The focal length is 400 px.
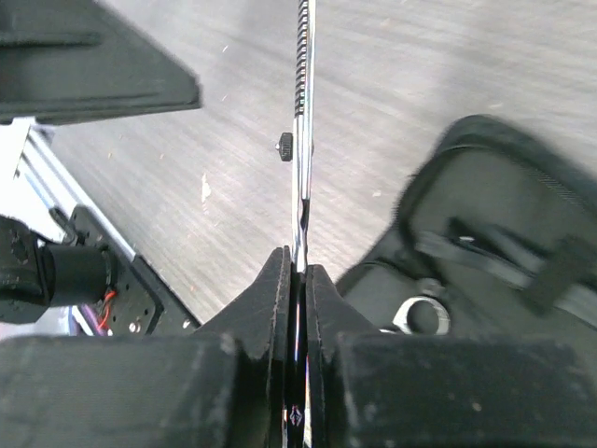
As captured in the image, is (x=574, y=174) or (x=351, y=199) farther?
(x=351, y=199)

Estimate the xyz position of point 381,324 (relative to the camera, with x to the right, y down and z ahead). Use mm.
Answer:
(51, 62, 247)

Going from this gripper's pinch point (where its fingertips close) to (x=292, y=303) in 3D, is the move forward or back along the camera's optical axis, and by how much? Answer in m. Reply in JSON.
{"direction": "back", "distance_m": 0.046}

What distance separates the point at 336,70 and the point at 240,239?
0.150 metres

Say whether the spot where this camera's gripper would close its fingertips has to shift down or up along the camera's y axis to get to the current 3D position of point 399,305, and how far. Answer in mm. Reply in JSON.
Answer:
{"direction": "down", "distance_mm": 31}

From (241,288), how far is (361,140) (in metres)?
0.151

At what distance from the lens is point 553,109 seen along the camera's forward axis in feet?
0.670

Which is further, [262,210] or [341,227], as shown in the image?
[262,210]

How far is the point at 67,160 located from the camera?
0.526m

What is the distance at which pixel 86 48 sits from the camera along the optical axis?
14.2 cm

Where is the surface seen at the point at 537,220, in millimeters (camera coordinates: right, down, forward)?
(109, -1, 179)

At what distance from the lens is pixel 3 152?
0.603 meters

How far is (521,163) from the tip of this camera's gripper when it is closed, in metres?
0.113

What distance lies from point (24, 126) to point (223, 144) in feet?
1.425

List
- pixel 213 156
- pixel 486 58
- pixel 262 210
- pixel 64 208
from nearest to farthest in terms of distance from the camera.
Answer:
pixel 486 58 < pixel 262 210 < pixel 213 156 < pixel 64 208

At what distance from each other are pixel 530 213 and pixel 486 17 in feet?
0.405

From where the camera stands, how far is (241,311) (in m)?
0.095

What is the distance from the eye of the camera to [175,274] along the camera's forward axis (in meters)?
0.379

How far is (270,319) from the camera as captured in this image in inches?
3.51

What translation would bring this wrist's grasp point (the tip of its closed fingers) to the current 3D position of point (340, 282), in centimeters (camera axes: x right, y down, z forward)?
(2.7, 2.1, 11.5)

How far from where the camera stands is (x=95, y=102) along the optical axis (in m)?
0.144

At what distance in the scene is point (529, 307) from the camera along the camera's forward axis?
19.1 cm

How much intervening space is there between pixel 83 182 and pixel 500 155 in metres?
0.473

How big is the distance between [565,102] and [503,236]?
3.12 inches

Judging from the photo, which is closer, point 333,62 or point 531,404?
point 531,404

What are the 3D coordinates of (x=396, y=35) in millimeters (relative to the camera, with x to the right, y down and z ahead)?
(64, -123, 261)

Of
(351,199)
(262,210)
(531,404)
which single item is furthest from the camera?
(262,210)
